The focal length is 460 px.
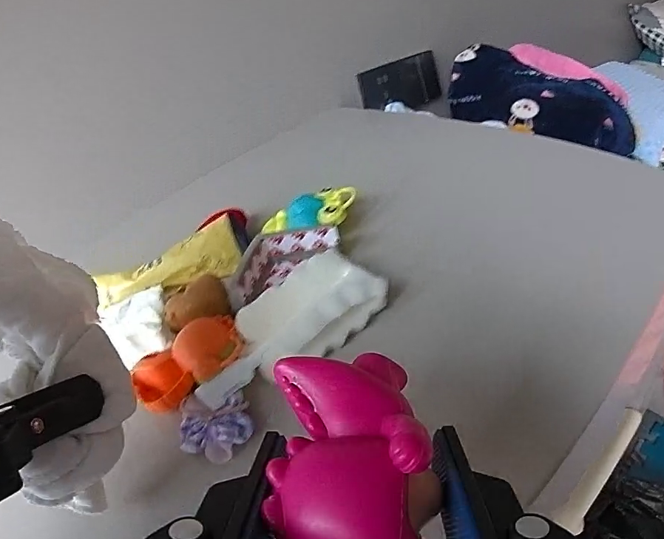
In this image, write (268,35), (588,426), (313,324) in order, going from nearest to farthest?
(588,426) → (313,324) → (268,35)

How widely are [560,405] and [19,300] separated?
239mm

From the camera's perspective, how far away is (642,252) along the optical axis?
0.810 feet

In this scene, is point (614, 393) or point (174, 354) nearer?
point (614, 393)

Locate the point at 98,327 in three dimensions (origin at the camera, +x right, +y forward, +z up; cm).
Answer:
(-10.1, 17.7, -2.2)

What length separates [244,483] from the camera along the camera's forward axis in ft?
0.291

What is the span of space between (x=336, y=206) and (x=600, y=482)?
16.77 inches

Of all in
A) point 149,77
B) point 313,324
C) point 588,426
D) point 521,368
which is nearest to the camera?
point 588,426

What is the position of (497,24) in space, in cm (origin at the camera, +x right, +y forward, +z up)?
(32.7, 79.7, 52.1)

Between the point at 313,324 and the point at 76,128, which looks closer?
the point at 313,324

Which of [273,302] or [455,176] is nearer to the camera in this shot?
[273,302]

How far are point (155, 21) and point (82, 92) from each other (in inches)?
4.48

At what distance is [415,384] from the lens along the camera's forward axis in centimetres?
21.4

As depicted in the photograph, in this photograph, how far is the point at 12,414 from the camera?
0.115 meters

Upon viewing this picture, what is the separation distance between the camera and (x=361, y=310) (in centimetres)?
24.8

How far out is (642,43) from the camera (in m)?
1.401

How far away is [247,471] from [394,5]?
2.273ft

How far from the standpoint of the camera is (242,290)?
0.273m

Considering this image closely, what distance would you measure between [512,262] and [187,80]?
0.425 meters

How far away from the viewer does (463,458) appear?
9.4 cm

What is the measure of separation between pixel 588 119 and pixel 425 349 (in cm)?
48.3

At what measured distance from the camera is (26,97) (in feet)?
1.228

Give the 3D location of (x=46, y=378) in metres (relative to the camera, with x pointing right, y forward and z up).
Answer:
(-0.115, 0.152, -0.039)
